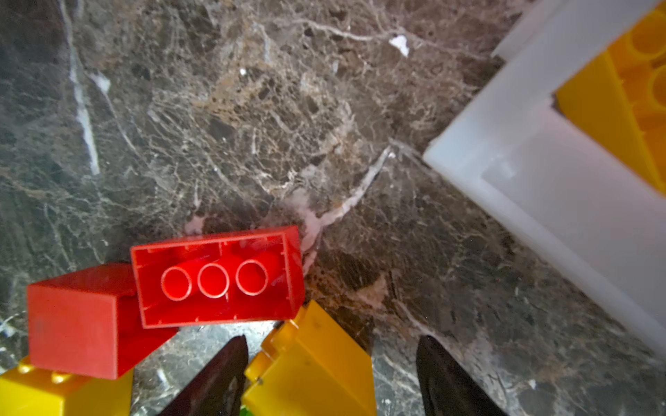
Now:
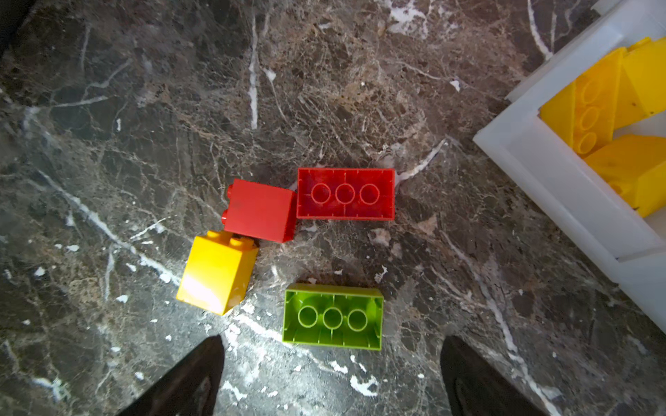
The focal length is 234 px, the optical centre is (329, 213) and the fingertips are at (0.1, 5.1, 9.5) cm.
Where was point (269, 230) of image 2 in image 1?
[91, 363]
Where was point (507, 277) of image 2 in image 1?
[508, 363]
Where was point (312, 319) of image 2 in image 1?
out of view
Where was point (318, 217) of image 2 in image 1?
[176, 324]
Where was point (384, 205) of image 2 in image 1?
[276, 295]
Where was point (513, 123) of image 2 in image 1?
[499, 124]
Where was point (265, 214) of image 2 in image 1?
[82, 339]
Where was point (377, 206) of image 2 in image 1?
[265, 297]
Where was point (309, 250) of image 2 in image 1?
[203, 344]
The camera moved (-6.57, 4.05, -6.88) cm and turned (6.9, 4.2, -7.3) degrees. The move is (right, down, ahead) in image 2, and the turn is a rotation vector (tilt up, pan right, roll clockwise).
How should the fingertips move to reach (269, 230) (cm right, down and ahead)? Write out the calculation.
Match in image 1: (91, 363)
Lens distortion: small
Without the rotation = (91, 363) rotated by (-6.9, -4.2, 7.3) degrees = (6, 383)
Parallax in x = 6 - 269 = -263 px
Pixels from centre = 6 - 329 = -323 px
Depth = (focal length × move right - pixels from centre × move ahead) / parallax = (234 × (-6.57) - (-323) × (-6.88)) / (-263) = (-1537.38 - 2222.24) / (-263) = -3759.62 / (-263) = 14.3 cm
Right of the camera = (x - centre x) × depth / focal length = (269 - 329) × 14.3 / 234 = -3.7 cm
Down from the camera = (y - centre y) × depth / focal length = (230 - 213) × 14.3 / 234 = 1.0 cm
Offset = (right, down, depth) - fingertips = (-3.7, 1.0, 14.3) - (0.1, 5.1, 9.5) = (-3.8, -4.1, 4.8) cm
If I closed now, would that point be between the fingertips? no
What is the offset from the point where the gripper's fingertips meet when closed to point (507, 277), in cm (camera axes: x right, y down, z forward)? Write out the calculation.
Match in image 1: (508, 363)
Lens distortion: small
Without the rotation = (508, 363) rotated by (-6.9, -4.2, 7.3) degrees = (475, 419)
Parallax in y = 419 - 277 = 142 px
Pixels from centre = 419 - 213 = 206 px
Depth = (focal length × move down - pixels from centre × move ahead) / parallax = (234 × 4.05 - 206 × (-6.88)) / 142 = (947.7 - (-1417.28)) / 142 = 2364.98 / 142 = 16.7 cm
Right of the camera ≈ 12.7 cm
Down from the camera ≈ 4.3 cm
Offset = (right, down, depth) - fingertips = (12.7, 4.3, 16.7) - (0.1, 5.1, 9.5) = (12.6, -0.8, 7.2) cm
If I closed now, would that point be between the fingertips? no
